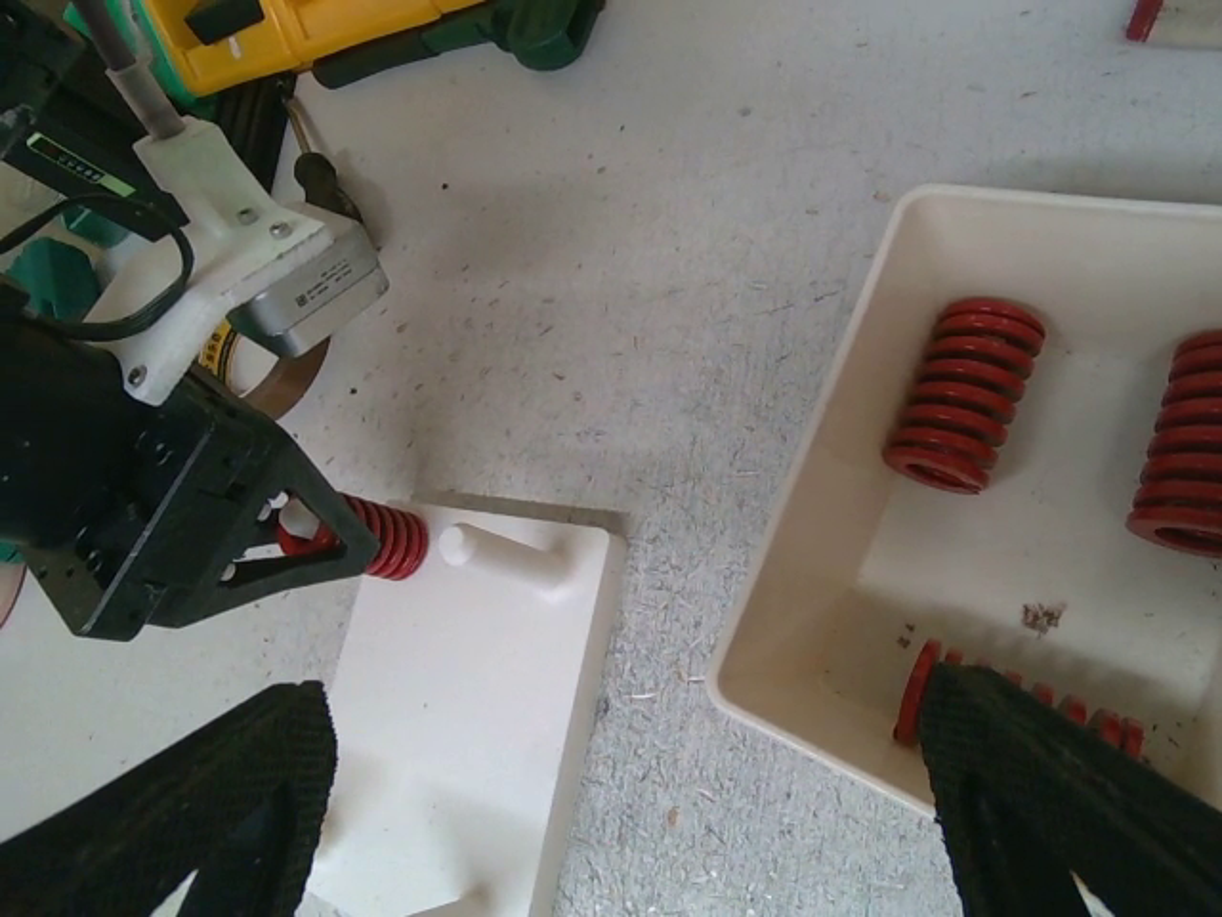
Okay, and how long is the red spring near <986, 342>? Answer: 2.2 in
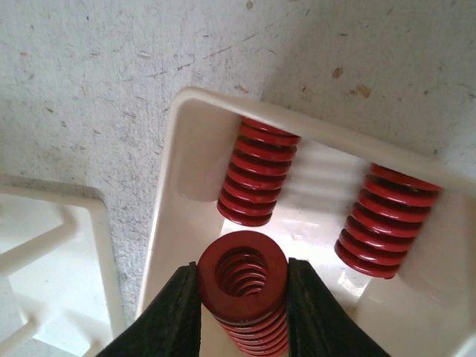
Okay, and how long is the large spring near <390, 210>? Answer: 1.8 in
